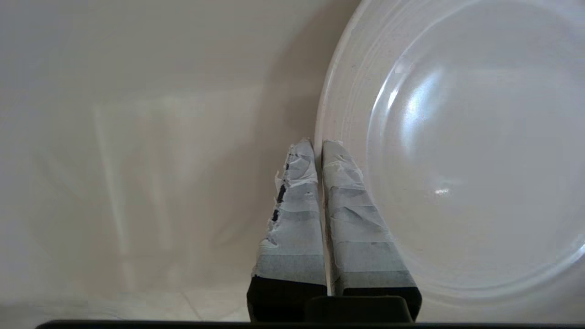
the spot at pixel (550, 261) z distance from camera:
18.1 centimetres
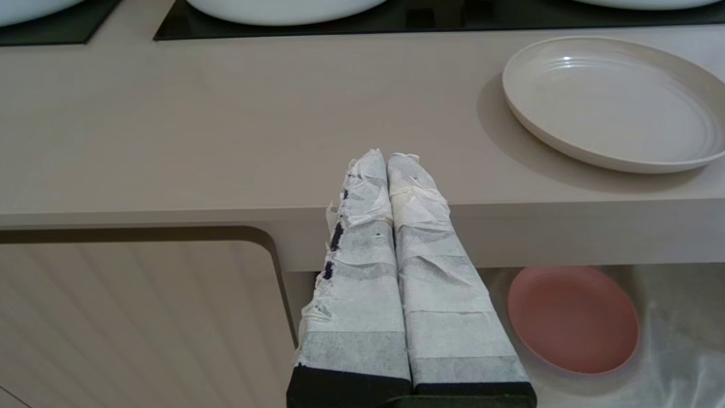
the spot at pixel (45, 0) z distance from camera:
55.7 centimetres
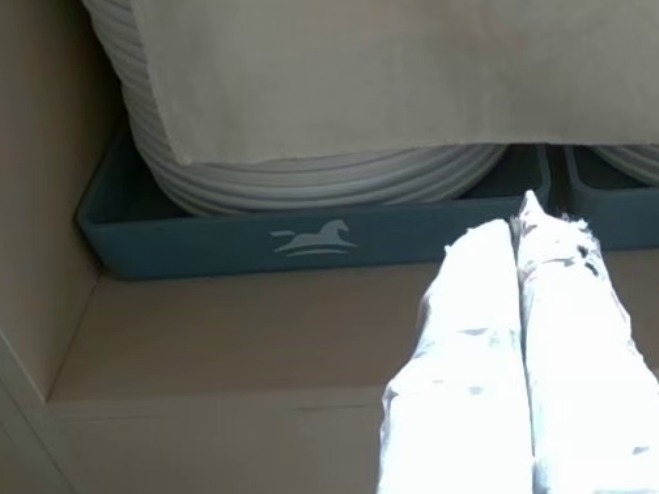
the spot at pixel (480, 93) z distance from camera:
38.7 centimetres
